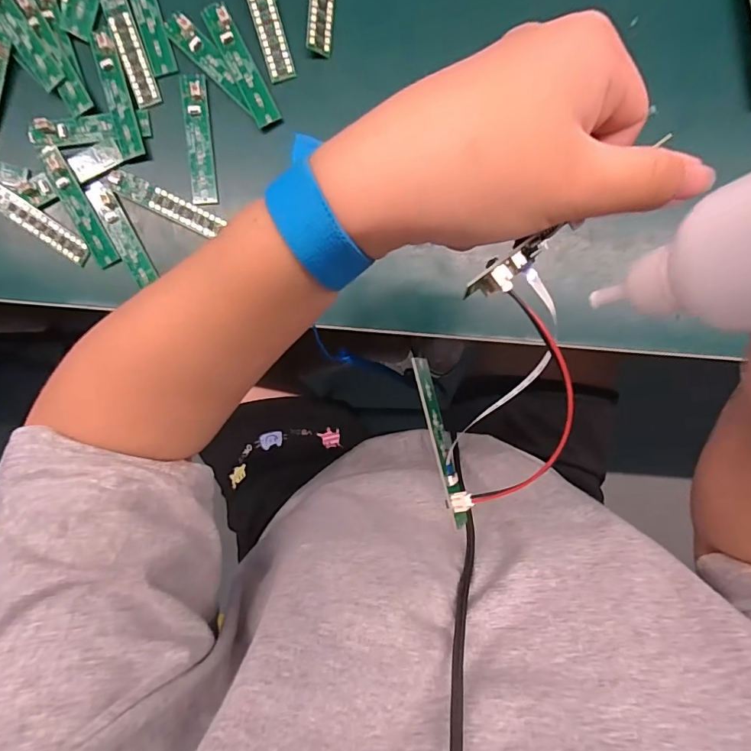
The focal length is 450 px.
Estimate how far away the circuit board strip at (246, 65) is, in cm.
30.6
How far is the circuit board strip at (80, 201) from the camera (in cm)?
31.8
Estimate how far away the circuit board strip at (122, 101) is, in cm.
30.8
